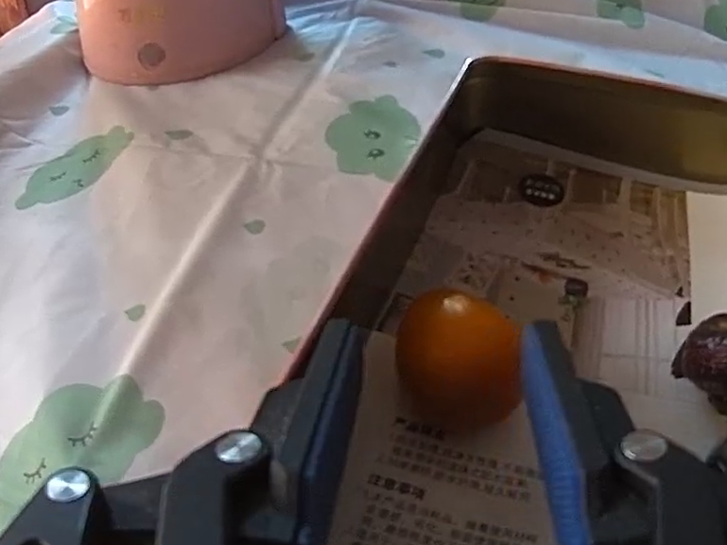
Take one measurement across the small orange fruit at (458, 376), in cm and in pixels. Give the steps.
Real size ≈ 3.6 cm
Edge pixels: (455, 290), (460, 430)
Size in the image = √((460 - 455)² + (430 - 290)²) = 140 px
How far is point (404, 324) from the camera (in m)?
0.15
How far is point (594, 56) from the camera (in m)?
0.32
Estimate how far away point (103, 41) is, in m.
0.29
